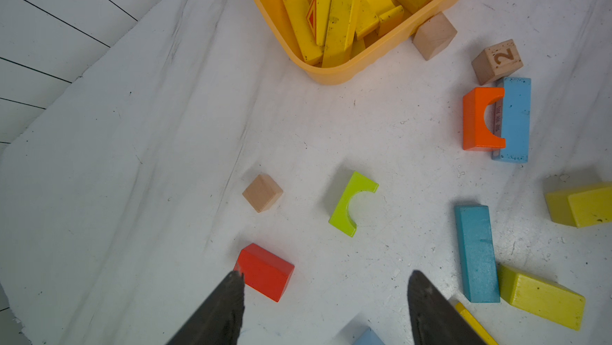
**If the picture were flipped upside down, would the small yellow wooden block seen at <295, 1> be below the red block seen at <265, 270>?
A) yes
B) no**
A)

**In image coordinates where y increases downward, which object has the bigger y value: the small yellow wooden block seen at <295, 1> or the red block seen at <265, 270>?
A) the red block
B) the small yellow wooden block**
A)

